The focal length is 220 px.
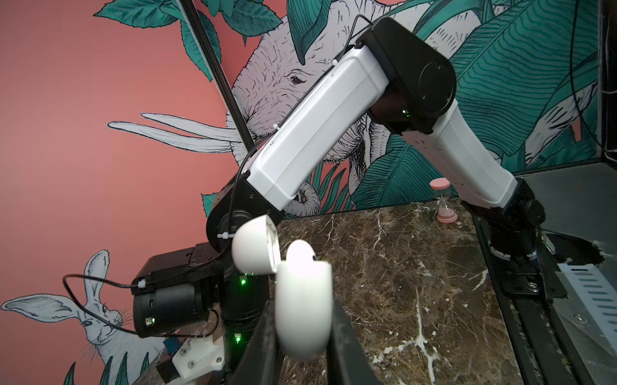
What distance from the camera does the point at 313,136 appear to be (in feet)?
0.714

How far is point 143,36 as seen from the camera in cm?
66.6

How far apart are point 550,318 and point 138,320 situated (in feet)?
1.687

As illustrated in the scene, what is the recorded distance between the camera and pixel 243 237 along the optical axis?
0.186 meters

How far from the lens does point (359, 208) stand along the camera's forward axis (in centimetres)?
88.1

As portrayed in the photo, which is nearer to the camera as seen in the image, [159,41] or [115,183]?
[115,183]

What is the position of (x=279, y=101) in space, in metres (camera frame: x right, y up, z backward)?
(-0.114, 0.329, -0.823)

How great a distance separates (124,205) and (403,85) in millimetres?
704

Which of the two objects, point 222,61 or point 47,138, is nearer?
point 47,138

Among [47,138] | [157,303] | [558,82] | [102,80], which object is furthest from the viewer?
[102,80]

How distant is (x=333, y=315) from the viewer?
83 millimetres

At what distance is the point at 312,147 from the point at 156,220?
0.625 meters

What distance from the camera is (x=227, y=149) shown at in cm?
87.8

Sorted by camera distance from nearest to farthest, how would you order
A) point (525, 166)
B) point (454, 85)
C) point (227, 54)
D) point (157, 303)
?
point (157, 303) < point (454, 85) < point (525, 166) < point (227, 54)

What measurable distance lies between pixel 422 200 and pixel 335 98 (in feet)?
2.184

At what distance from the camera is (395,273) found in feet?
1.609

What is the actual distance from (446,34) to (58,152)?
982mm

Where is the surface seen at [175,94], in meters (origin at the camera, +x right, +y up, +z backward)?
(-0.461, 0.318, -0.728)

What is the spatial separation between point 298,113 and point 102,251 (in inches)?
24.44

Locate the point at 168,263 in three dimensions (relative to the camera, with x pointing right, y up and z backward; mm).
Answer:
(-140, -66, -215)

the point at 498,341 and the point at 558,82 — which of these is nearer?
the point at 498,341

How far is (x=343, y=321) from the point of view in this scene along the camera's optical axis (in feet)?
0.258

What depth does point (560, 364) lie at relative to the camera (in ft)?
0.924
